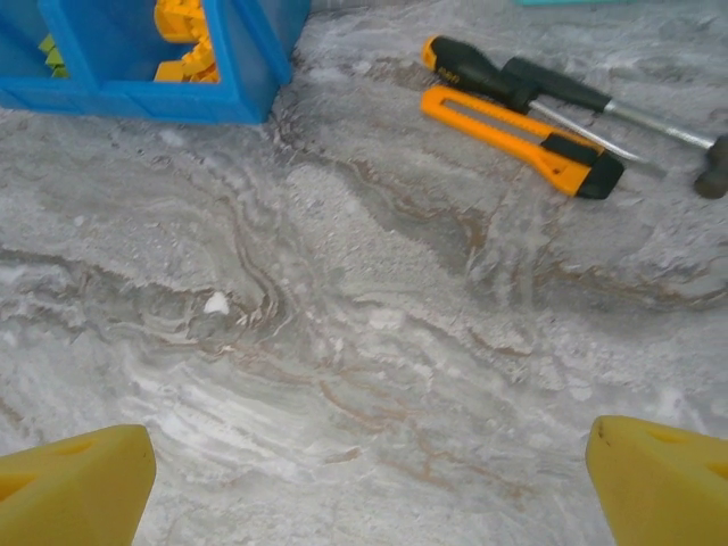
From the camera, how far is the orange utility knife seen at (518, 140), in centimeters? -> 30.9 cm
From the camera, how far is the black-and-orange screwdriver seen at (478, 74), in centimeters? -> 32.3 cm
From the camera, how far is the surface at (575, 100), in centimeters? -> 31.2 cm
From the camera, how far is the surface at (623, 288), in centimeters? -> 27.1 cm
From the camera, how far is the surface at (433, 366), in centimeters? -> 28.4 cm
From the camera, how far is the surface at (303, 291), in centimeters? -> 32.5 cm
